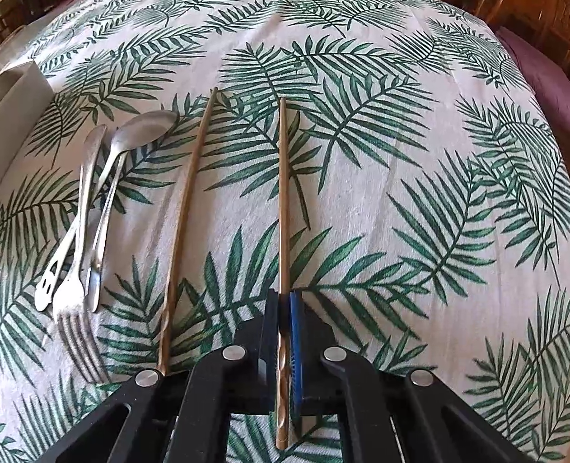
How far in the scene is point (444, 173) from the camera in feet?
0.533

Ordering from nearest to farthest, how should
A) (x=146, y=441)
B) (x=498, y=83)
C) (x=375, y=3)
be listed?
(x=146, y=441)
(x=498, y=83)
(x=375, y=3)

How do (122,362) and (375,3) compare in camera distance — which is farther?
(375,3)

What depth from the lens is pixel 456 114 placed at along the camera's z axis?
187 millimetres

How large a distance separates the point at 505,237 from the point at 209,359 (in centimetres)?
19.0

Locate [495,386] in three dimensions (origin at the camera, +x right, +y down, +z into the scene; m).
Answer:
(0.125, 0.092, 0.110)

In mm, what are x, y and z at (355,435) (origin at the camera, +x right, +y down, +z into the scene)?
(16, 46, 48)

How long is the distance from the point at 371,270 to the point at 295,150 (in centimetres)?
8.4

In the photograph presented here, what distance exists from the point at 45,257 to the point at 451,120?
317 mm

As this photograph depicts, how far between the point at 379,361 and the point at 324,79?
0.643 feet

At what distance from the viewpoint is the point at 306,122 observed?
174mm

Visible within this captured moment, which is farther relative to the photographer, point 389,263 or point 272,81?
point 272,81

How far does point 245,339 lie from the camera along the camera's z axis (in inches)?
3.45

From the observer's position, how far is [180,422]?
1.97 inches

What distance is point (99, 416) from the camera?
48 mm

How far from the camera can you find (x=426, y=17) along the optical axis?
27.5cm

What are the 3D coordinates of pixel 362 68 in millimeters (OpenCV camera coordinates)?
(67, -139, 201)

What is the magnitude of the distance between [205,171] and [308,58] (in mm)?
139

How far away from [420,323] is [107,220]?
0.609 feet

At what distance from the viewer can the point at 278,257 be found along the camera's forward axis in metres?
0.138

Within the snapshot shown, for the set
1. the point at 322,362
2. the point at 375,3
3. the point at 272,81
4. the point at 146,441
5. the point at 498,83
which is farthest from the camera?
the point at 375,3

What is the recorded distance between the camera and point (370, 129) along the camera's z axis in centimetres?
17.3
